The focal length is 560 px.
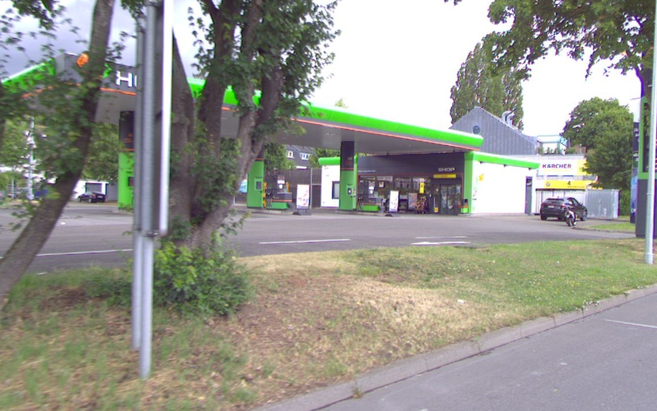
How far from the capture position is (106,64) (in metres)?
4.34

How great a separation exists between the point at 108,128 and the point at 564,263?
34.6 ft

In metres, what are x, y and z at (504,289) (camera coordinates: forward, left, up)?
(8.74, -2.70, -1.24)

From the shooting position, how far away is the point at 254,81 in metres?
5.73

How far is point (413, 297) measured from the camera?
7421 mm

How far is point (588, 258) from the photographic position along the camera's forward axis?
13.2m

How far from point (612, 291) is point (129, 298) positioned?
25.3ft

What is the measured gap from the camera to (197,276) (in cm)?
553

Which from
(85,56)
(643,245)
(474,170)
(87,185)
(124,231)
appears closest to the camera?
(85,56)

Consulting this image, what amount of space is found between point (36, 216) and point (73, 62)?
1.38m

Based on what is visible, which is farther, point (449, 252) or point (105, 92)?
point (449, 252)

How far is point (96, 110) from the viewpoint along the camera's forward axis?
463cm

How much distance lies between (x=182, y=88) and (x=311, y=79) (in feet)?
4.71

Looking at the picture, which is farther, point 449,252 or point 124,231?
point 449,252

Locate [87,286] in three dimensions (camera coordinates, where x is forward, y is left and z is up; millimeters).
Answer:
(5510, 2369, -761)

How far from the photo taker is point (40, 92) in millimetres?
4526

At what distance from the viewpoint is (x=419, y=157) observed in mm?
41884

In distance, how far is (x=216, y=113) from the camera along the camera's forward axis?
21.8 ft

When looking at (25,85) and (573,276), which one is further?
(573,276)

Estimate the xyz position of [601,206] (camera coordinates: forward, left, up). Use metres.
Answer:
(43.29, -20.74, -0.13)

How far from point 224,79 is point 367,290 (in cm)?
331

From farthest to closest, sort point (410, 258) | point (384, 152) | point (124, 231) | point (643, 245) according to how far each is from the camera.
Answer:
point (384, 152) > point (643, 245) > point (410, 258) > point (124, 231)

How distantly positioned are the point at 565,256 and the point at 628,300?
4.14m
